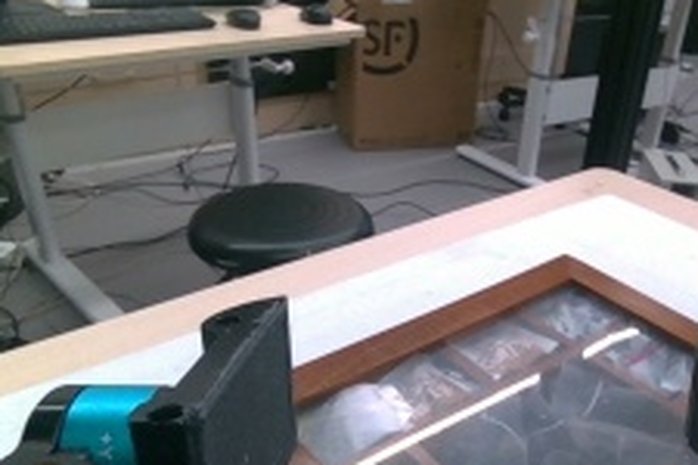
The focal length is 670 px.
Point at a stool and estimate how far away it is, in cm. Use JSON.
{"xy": [271, 221], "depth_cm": 111.7}
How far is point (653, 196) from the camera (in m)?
0.754
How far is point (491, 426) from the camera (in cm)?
32.6
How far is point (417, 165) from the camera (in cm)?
263.2
